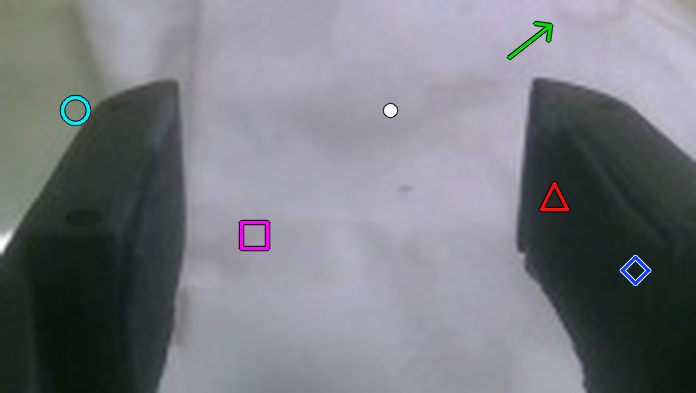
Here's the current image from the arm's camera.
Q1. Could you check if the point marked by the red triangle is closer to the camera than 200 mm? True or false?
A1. True

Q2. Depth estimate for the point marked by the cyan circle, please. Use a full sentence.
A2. The camera's distance to the point marked by the cyan circle comes out to 168 mm.

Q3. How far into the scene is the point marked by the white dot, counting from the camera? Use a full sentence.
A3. Along the camera's viewing axis, the point marked by the white dot is 169 mm out.

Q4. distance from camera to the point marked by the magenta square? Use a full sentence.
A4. The camera is separated from the point marked by the magenta square by 158 mm.

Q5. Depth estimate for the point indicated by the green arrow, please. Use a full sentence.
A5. From the viewpoint of this photo, the point indicated by the green arrow is 180 mm away.

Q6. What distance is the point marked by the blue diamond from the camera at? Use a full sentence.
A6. The z-distance from the camera to the point marked by the blue diamond is 77 mm.

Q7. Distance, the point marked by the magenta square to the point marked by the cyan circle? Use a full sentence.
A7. Between the point marked by the magenta square and the point marked by the cyan circle, the distance is 46 mm.

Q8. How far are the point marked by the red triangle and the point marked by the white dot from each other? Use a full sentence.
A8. From the point marked by the red triangle to the point marked by the white dot it is 78 mm.

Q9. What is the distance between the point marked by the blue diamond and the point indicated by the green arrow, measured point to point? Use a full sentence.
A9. Going straight from the point marked by the blue diamond to the point indicated by the green arrow covers 113 mm.

